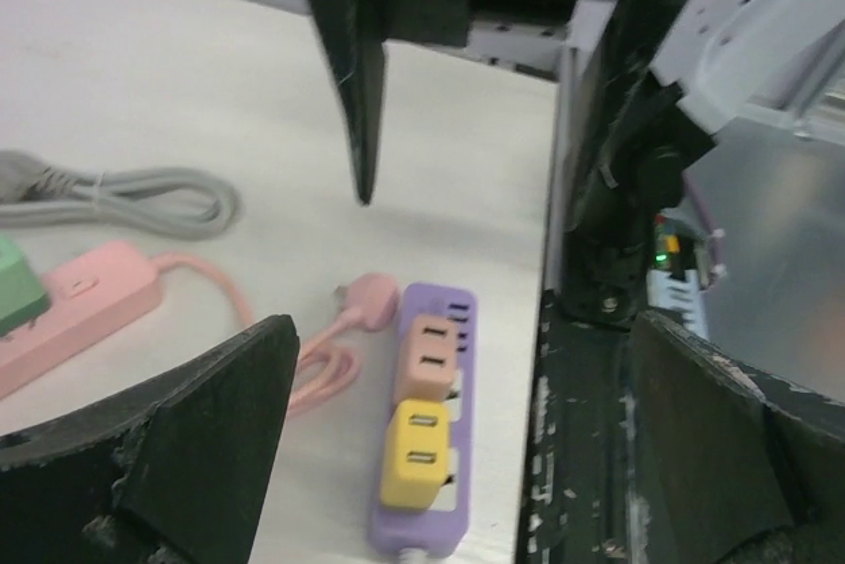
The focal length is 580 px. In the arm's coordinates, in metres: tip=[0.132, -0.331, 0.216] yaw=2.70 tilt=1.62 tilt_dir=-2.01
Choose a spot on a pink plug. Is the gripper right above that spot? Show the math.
Pink plug: at (372, 292)
Going straight down, the gripper lands at: (408, 541)
Error right in the picture ≈ -0.032 m
Error up in the picture ≈ 0.147 m
Picture right, in the arm's axes = (cos(yaw), sin(yaw)) = (cos(2.70), sin(2.70)) = (-0.904, 0.427)
Picture up, in the arm's axes = (-sin(yaw), cos(yaw)) = (-0.427, -0.904)
Move = error right × picture right + error up × picture up = -0.032 × (-0.904, 0.427) + 0.147 × (-0.427, -0.904) = (-0.034, -0.147) m
Target = tip + move = (0.132, -0.331) + (-0.034, -0.147) = (0.098, -0.478) m
Length of the move = √((-0.034)² + (-0.147)²) = 0.151 m
Lined up (within 0.02 m)? 0.151 ≥ 0.02, so no
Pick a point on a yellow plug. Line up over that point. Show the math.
Yellow plug: at (417, 449)
Going straight down, the gripper lands at: (408, 541)
Error right in the picture ≈ -0.001 m
Error up in the picture ≈ 0.025 m
Picture right, in the arm's axes = (cos(yaw), sin(yaw)) = (cos(2.70), sin(2.70)) = (-0.904, 0.427)
Picture up, in the arm's axes = (-sin(yaw), cos(yaw)) = (-0.427, -0.904)
Move = error right × picture right + error up × picture up = -0.001 × (-0.904, 0.427) + 0.025 × (-0.427, -0.904) = (-0.010, -0.023) m
Target = tip + move = (0.132, -0.331) + (-0.010, -0.023) = (0.122, -0.354) m
Length of the move = √((-0.010)² + (-0.023)²) = 0.025 m
Lined up before the move (within 0.02 m)? 0.025 ≥ 0.02, so no
